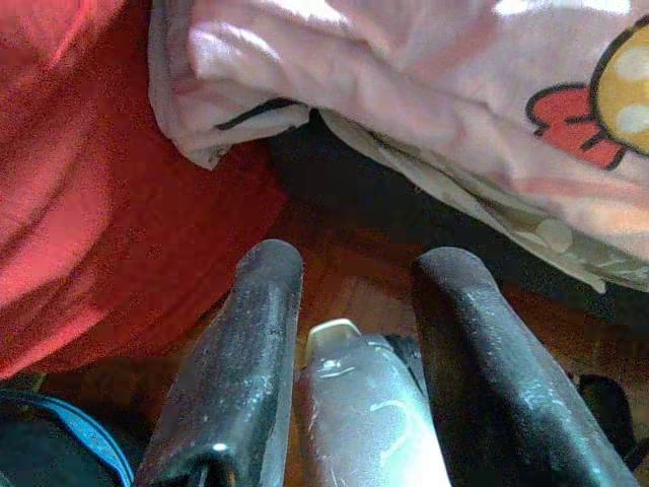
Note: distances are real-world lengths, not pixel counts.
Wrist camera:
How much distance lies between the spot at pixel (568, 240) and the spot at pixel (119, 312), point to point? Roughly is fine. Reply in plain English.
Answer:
distance from the spot at pixel (568, 240) to the spot at pixel (119, 312) is roughly 42 centimetres
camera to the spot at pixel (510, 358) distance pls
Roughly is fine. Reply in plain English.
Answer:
The distance between the camera and the spot at pixel (510, 358) comes out to 6 centimetres.
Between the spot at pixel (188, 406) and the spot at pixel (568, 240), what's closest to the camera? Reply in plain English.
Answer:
Of the spot at pixel (188, 406) and the spot at pixel (568, 240), the camera is closer to the spot at pixel (188, 406).
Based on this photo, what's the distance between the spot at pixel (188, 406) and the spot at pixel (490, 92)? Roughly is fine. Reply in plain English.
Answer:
The distance from the spot at pixel (188, 406) to the spot at pixel (490, 92) is 23 centimetres.
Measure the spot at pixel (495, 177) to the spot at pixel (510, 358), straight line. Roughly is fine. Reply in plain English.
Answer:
The distance from the spot at pixel (495, 177) to the spot at pixel (510, 358) is 23 centimetres.
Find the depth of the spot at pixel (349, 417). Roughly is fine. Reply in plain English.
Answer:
The camera is separated from the spot at pixel (349, 417) by 17 centimetres.
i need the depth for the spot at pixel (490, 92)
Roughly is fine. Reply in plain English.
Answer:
The image puts the spot at pixel (490, 92) at a depth of 23 centimetres.
